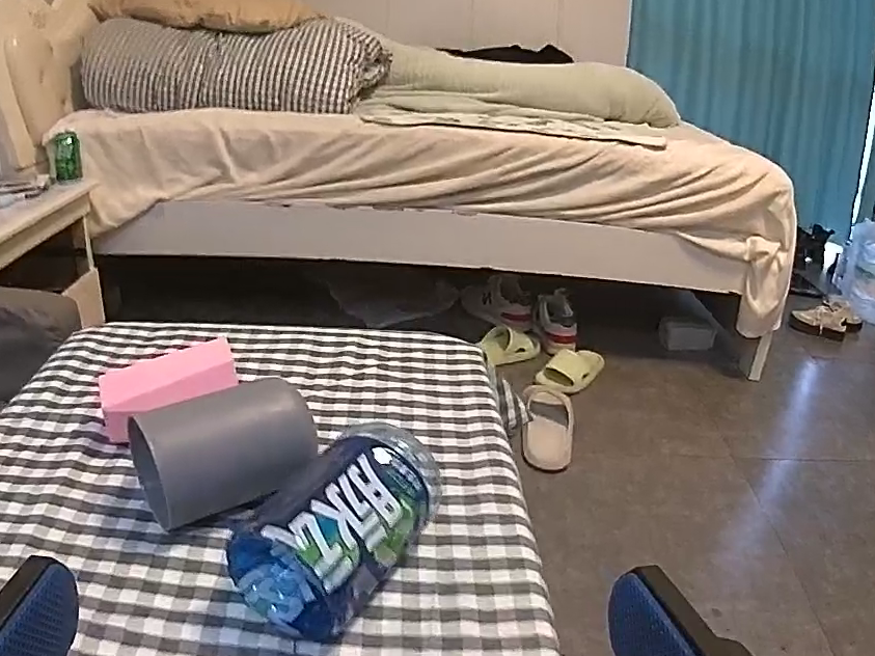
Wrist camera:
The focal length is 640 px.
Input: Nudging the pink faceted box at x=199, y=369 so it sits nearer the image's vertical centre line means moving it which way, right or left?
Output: right
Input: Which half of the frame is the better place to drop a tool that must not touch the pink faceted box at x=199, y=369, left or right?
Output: right
